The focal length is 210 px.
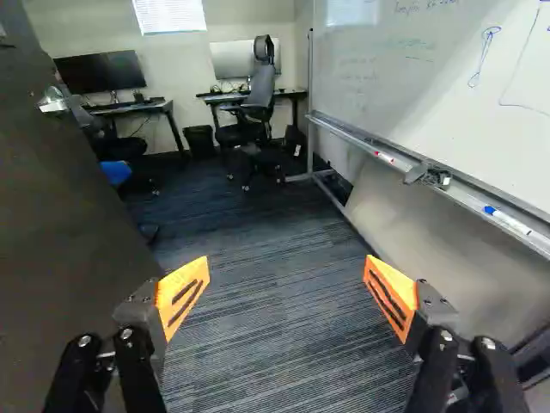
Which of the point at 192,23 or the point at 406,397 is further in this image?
the point at 192,23

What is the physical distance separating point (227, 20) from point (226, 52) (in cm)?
32.6

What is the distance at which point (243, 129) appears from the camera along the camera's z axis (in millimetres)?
1968

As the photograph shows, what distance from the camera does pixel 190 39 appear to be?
233.1 centimetres

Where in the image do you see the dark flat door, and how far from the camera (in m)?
(61, 215), 0.516 m

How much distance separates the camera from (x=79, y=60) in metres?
2.06

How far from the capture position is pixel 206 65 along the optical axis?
2.51m

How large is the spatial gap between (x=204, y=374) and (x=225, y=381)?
0.322 feet

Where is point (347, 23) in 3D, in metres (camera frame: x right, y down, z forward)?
(0.347, -1.018, 1.076)

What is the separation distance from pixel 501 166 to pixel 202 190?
85.93 inches

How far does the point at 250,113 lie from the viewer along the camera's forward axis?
1.97 m

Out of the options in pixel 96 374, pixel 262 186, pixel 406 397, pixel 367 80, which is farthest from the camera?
pixel 262 186

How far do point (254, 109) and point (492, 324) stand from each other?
2041 mm

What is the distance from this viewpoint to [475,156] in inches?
24.37

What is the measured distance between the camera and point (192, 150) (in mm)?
2847

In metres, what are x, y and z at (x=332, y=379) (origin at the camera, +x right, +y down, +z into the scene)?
(0.201, 0.675, 0.824)

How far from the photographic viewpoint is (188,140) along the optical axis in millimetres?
2763

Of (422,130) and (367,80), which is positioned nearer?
(422,130)
